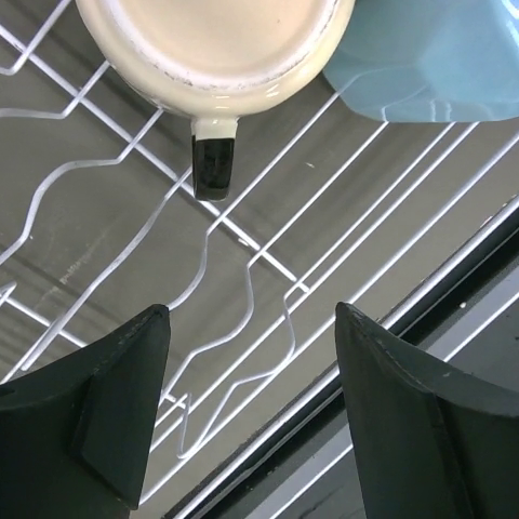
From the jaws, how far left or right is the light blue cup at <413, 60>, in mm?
Right: 54 millimeters.
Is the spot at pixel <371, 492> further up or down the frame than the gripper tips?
Down.
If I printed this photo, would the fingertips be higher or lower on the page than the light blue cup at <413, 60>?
Lower.
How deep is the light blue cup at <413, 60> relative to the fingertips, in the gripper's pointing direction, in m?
Roughly 0.061 meters.
